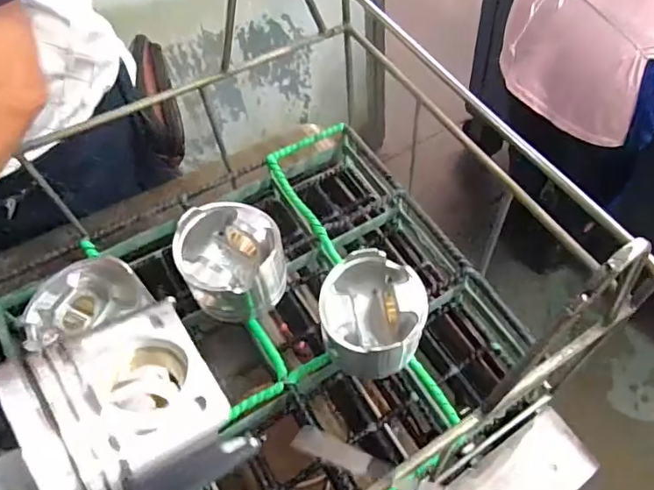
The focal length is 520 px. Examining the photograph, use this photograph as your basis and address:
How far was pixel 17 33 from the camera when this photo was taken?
1.553ft

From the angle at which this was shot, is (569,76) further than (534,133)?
No

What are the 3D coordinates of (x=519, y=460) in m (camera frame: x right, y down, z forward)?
(0.222, 0.248, 0.578)

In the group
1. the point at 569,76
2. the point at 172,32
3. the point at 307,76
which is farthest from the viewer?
the point at 307,76

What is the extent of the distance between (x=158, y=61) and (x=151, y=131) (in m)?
0.124

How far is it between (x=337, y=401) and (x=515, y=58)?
667mm

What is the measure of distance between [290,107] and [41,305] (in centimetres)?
101.9

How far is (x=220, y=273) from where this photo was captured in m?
0.579

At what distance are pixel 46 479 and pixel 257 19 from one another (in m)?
1.150

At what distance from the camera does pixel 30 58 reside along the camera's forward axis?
491 mm

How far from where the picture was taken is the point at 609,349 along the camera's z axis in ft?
4.357

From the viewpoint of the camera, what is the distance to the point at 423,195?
164.2 centimetres

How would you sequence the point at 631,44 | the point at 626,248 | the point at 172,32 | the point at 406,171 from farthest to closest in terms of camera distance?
the point at 406,171, the point at 172,32, the point at 631,44, the point at 626,248

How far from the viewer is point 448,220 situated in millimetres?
1605

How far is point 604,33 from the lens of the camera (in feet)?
2.471

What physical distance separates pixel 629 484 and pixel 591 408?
19.4 centimetres

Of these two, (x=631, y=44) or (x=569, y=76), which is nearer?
(x=631, y=44)

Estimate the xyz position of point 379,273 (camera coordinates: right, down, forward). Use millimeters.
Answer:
(64, 34, 608)

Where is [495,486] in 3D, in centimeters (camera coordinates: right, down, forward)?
(18.9, 26.8, 56.3)

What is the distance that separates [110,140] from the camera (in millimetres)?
744

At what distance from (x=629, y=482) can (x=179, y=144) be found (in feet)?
4.234

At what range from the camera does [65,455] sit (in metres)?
0.266

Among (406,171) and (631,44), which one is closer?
(631,44)
